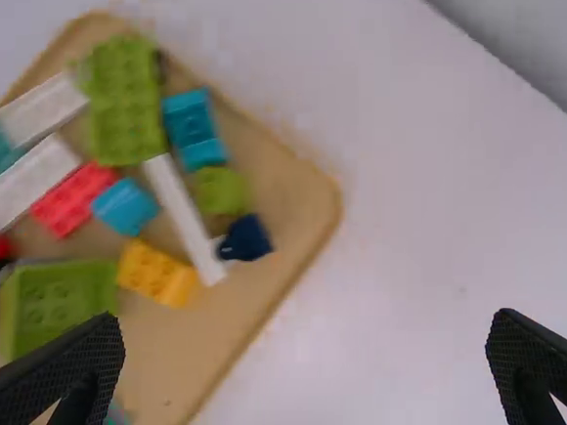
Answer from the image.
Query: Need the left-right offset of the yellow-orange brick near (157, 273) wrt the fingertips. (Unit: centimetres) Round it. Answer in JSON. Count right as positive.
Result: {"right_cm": -11}
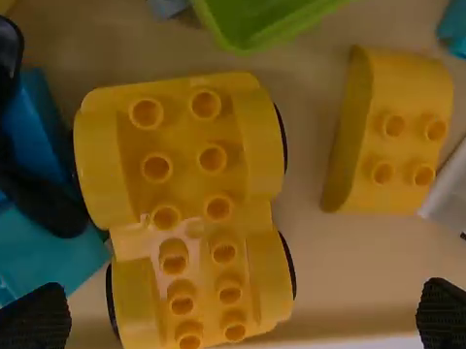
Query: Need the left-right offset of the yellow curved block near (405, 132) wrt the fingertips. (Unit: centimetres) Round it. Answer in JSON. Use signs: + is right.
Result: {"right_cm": 5}
